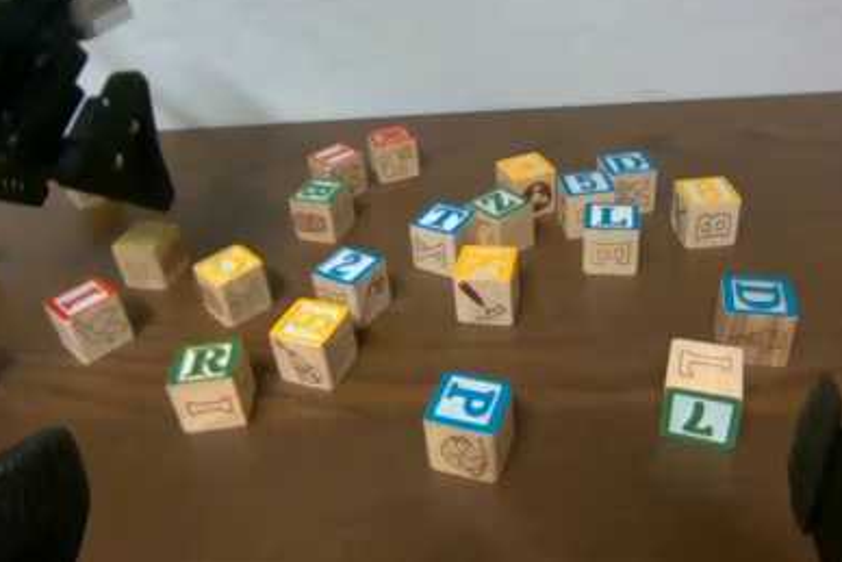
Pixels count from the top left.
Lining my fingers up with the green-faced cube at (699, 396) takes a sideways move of 0.106 m right.
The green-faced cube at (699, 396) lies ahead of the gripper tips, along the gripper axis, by 0.160 m.
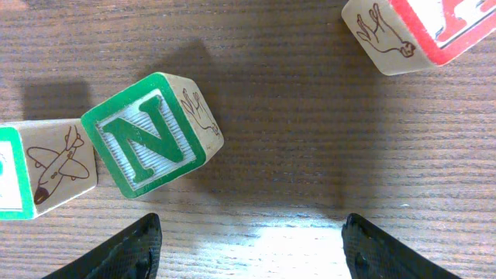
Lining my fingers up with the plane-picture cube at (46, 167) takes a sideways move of 0.066 m left.
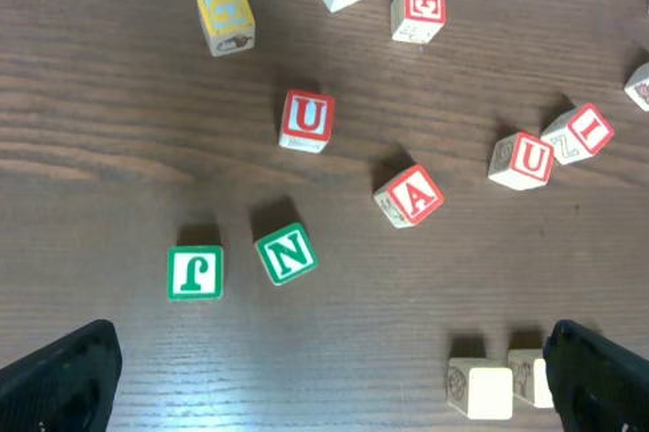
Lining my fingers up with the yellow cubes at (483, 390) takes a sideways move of 0.098 m right.
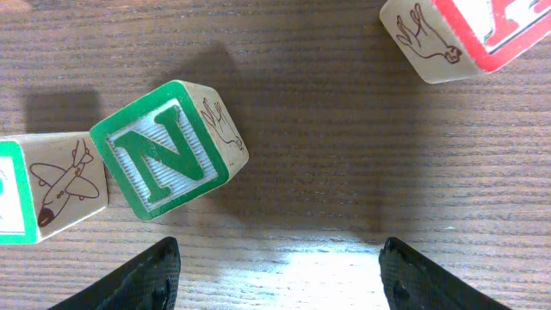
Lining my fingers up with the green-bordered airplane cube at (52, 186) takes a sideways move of 0.066 m left.
